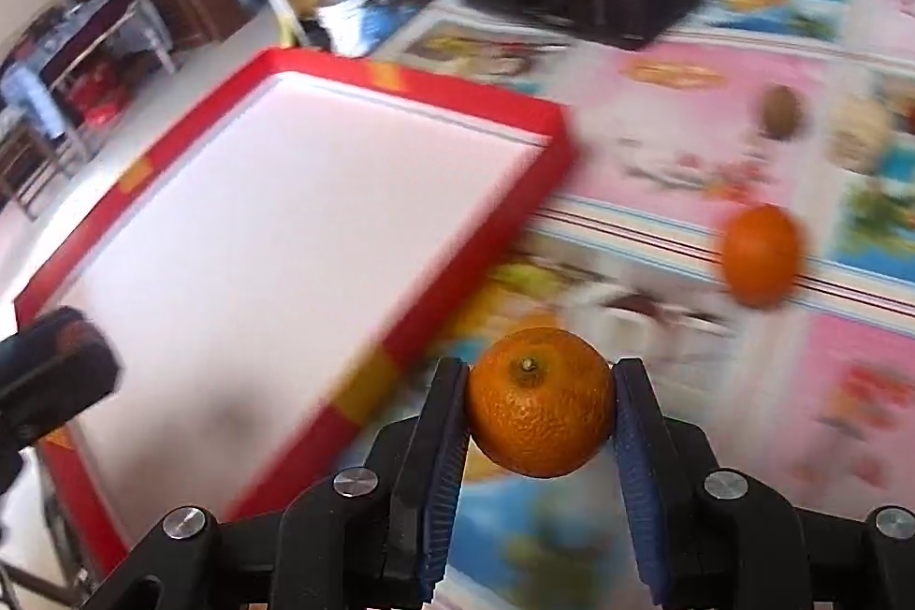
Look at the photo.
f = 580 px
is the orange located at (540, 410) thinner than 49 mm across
Yes
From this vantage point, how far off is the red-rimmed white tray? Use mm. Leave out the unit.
253
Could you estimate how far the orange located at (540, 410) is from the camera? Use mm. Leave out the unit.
104
